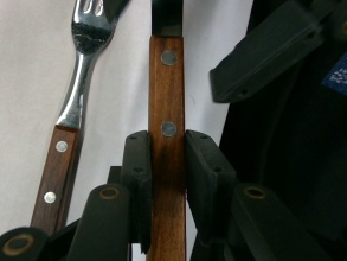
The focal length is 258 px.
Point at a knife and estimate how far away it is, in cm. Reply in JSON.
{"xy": [166, 98], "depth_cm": 8.8}
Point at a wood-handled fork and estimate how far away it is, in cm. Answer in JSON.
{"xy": [72, 111], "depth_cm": 14.2}
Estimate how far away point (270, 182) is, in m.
0.202
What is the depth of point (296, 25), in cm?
8.5
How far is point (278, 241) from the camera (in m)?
0.049
